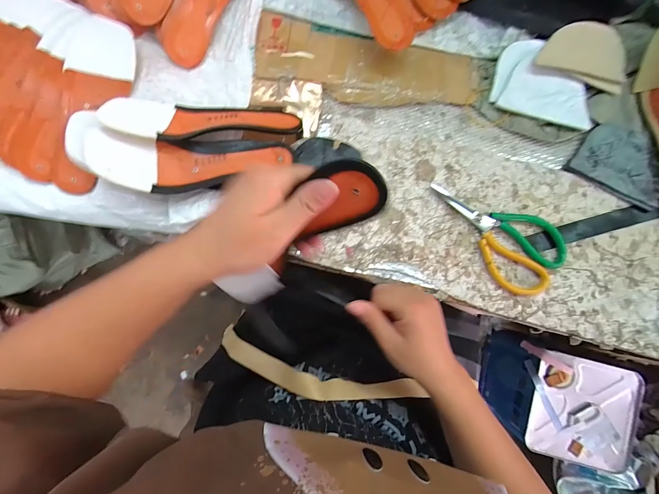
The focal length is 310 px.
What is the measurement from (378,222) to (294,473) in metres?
0.30

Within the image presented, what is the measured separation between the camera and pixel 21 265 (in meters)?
0.86

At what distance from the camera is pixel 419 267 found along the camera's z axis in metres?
0.41

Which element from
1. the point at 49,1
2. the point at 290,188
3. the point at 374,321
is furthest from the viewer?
the point at 49,1

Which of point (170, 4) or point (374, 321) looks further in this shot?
point (170, 4)

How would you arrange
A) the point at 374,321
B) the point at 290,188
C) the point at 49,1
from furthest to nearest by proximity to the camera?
the point at 49,1 → the point at 374,321 → the point at 290,188

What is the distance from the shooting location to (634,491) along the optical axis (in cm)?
76.6

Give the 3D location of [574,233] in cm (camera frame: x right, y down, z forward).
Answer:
(33.5, -1.9, 41.8)

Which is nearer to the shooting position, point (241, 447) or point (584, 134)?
point (241, 447)

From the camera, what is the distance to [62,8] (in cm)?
40.9

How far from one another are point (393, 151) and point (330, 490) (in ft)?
1.28

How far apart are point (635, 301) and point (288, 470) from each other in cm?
47.8

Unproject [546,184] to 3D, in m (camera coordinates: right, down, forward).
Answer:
(0.308, -0.089, 0.434)

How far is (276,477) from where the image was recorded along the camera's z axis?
0.21 metres

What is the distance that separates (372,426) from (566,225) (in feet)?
1.24

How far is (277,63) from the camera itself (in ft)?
1.47

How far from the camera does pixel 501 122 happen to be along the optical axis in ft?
1.46

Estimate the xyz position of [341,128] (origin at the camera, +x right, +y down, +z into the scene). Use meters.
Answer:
(0.018, -0.172, 0.443)

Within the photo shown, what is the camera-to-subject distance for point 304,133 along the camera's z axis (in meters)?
0.44

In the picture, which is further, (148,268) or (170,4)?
(170,4)

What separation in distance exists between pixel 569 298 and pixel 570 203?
0.13m

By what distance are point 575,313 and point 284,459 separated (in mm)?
398

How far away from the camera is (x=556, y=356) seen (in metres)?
0.77
